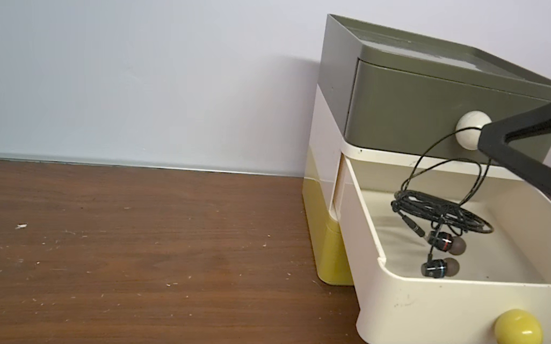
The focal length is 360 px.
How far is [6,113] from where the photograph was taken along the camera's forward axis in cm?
54.2

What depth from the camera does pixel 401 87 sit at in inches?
11.10

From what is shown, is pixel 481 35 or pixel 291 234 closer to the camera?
pixel 291 234

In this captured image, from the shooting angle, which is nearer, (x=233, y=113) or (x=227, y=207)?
(x=227, y=207)

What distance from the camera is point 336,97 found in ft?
1.18

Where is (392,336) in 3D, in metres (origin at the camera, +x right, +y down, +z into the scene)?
(0.076, 0.100, 0.214)

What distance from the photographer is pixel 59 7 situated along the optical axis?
1.646 ft

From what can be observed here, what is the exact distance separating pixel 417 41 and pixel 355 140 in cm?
23.1

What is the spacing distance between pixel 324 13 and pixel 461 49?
188 millimetres

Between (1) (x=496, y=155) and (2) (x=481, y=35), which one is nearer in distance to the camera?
(1) (x=496, y=155)

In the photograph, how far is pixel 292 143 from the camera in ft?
1.94

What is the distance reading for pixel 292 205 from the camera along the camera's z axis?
1.667 ft

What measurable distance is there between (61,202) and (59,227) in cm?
5.1

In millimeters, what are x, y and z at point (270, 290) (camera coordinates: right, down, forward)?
(-3, 113, 359)

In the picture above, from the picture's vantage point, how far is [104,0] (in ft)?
1.65

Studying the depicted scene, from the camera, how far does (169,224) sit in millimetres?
443

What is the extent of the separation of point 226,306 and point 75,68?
35.8 centimetres

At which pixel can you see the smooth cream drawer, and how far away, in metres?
[440, 321], 0.208 metres
